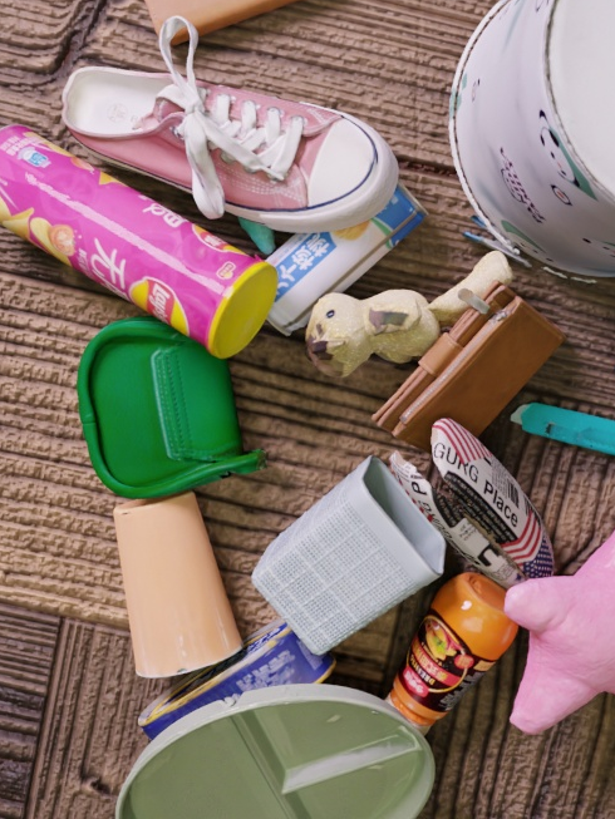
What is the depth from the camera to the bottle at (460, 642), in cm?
86.7
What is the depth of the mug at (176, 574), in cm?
84.5
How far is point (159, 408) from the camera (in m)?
0.792
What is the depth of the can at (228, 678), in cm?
85.6
